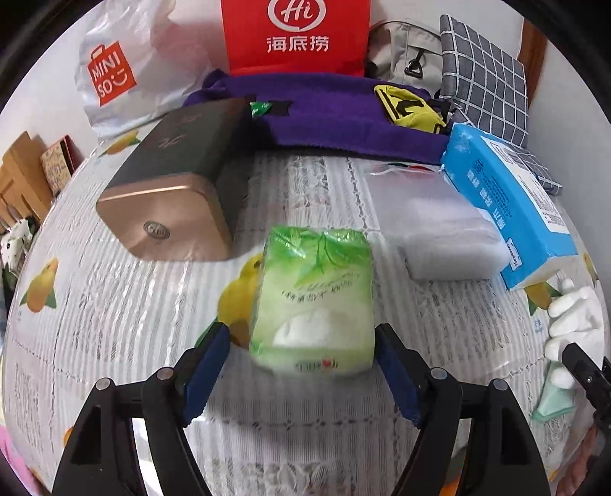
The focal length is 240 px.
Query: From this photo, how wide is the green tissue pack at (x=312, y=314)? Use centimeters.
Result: 5.0 centimeters
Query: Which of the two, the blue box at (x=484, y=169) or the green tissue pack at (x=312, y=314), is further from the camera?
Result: the blue box
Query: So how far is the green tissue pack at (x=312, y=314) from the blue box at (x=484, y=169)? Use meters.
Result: 0.188 meters
